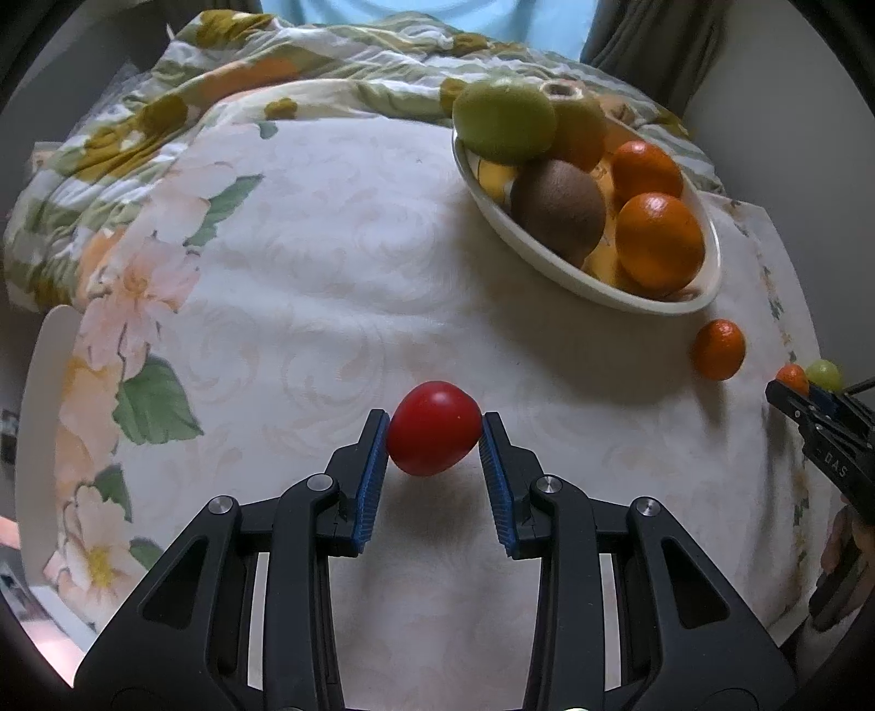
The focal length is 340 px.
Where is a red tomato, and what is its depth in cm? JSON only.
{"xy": [436, 425], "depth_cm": 10.6}
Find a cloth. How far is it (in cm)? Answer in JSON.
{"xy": [344, 275], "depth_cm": 16.6}
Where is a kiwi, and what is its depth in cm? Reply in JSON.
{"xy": [557, 200], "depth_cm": 14.2}
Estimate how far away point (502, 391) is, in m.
0.149
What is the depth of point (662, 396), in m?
0.155
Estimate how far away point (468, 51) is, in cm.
70.8
